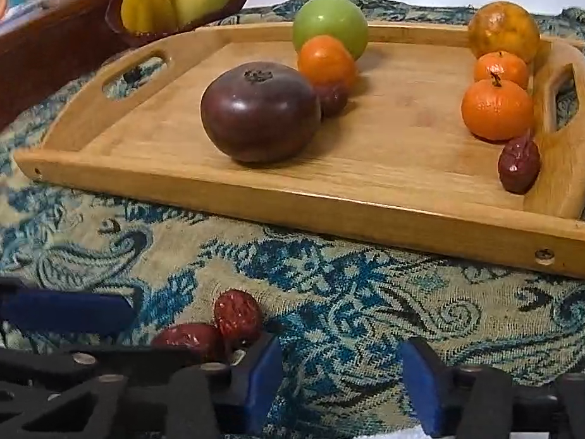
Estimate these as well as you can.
**Question:** which direction does the dark purple fruit at 260,109 need to be dragged to reach the orange at 495,106, right or left?
**Answer:** right

**Question:** With the red date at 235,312 as the fixed target, is the dark purple fruit at 260,109 moved down or up in the image?
**Answer:** down

**Question:** Assuming the red date stays put, should the orange at 495,106 be carried down or up in the picture to reach it?
**Answer:** down

**Question:** relative to the red date, is the orange at 495,106 left or right in the picture?
**Answer:** right

**Question:** Is the dark purple fruit at 260,109 narrow enough to go between the gripper's fingers at their full opening of 3 centimeters?
**Answer:** no

